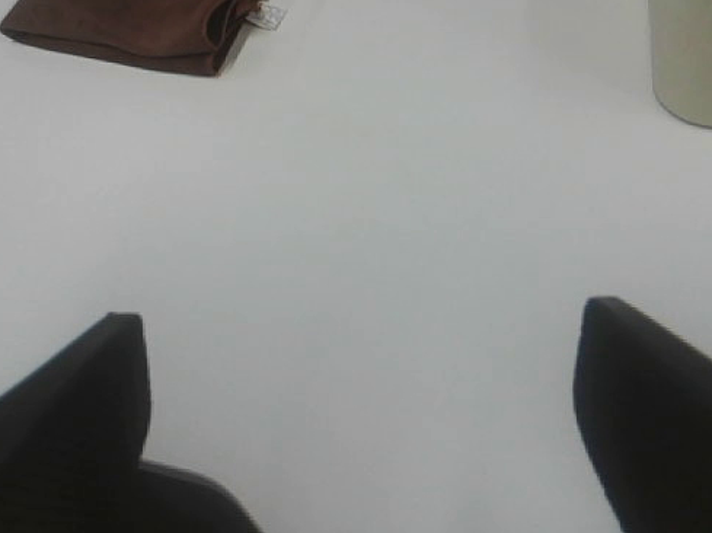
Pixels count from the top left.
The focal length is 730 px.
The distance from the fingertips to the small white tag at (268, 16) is 0.432 m.
